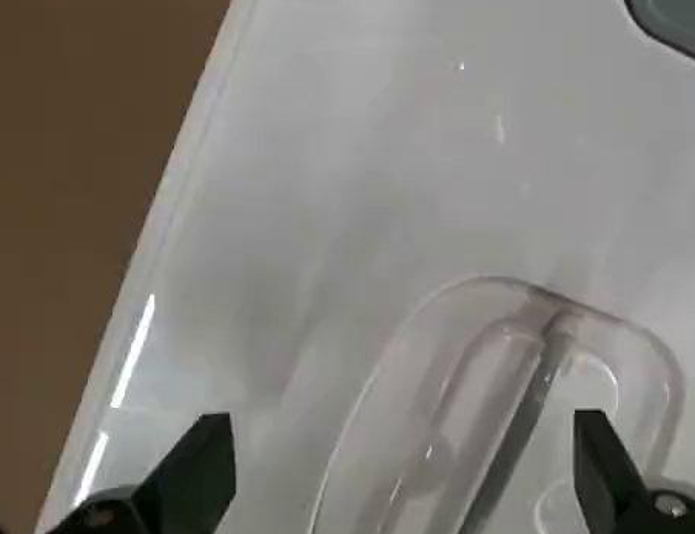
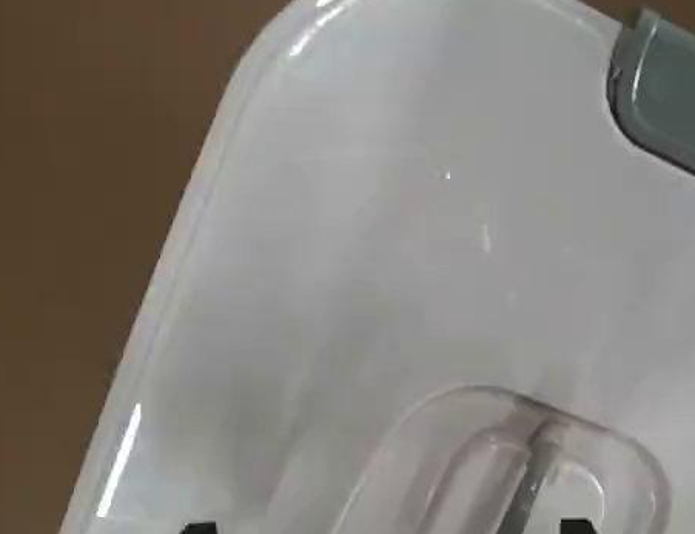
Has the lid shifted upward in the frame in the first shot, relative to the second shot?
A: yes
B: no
A
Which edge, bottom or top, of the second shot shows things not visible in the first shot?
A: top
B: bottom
A
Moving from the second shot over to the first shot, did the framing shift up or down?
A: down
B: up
A
